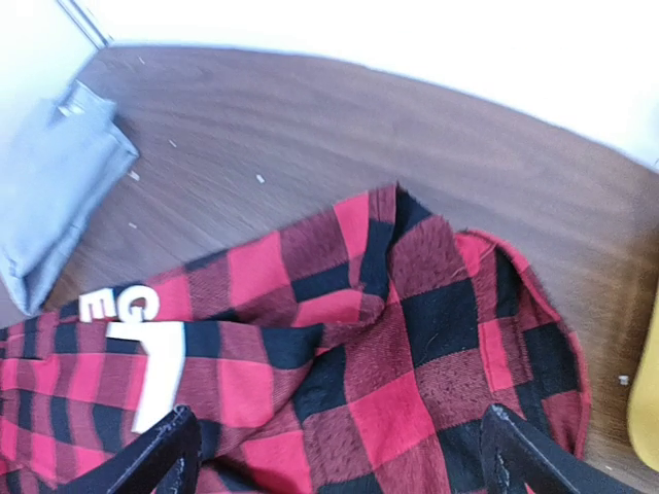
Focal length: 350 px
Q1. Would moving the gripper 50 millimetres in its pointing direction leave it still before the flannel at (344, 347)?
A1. yes

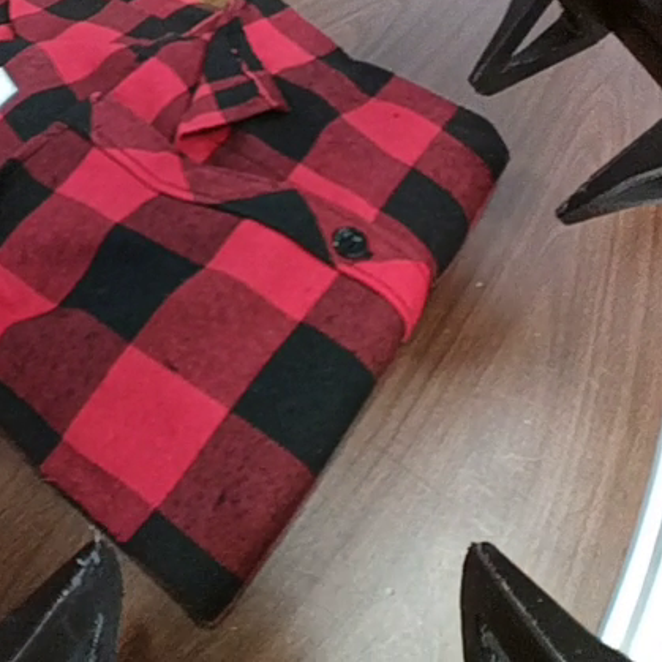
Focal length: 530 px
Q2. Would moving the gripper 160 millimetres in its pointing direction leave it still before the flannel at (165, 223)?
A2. no

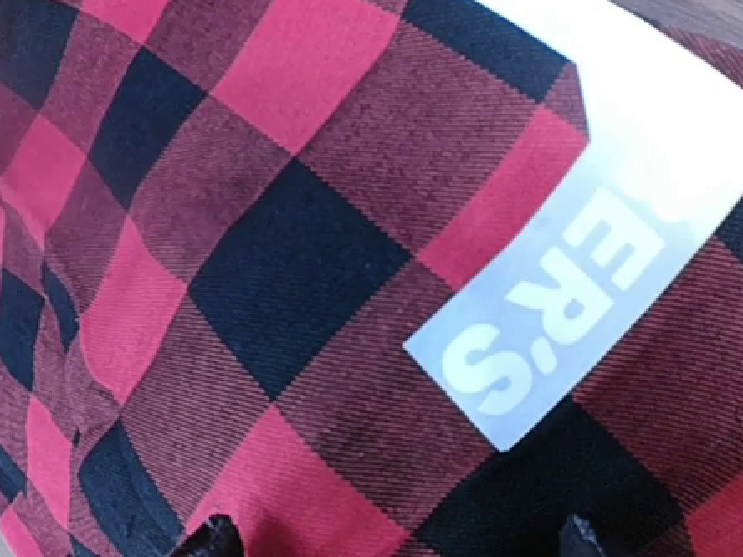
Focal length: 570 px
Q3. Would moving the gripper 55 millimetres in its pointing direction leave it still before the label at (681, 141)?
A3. no

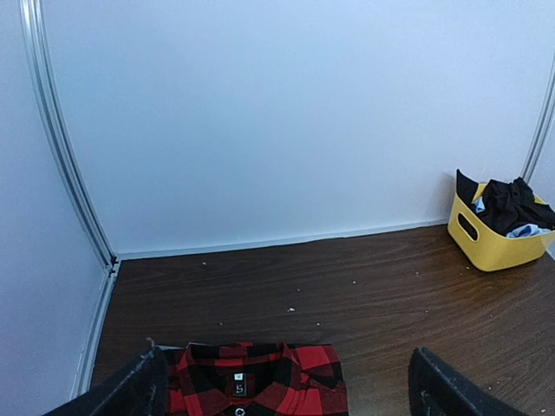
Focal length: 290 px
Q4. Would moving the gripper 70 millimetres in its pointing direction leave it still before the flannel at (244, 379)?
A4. yes

